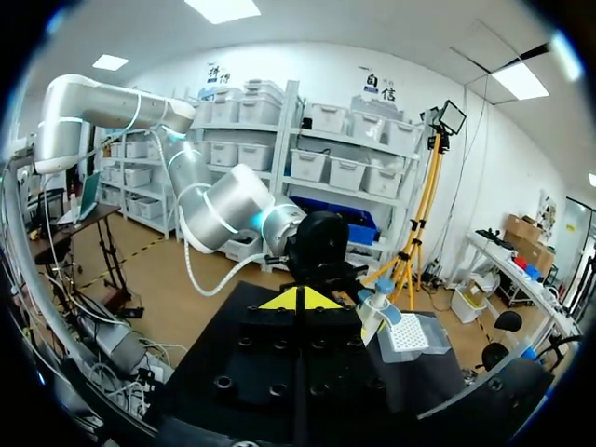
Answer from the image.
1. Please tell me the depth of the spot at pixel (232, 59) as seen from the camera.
6.0 feet
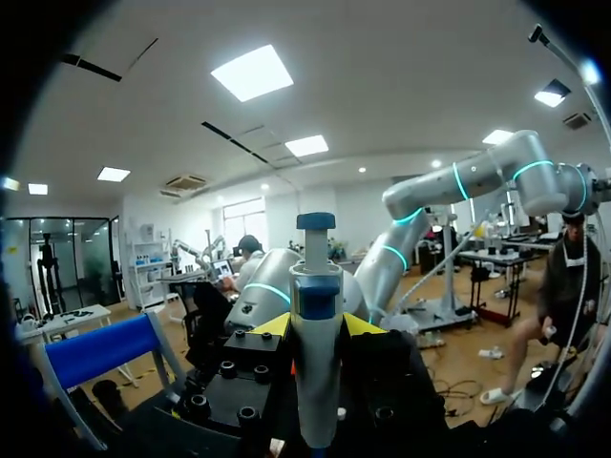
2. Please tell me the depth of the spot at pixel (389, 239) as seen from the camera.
1.5 feet
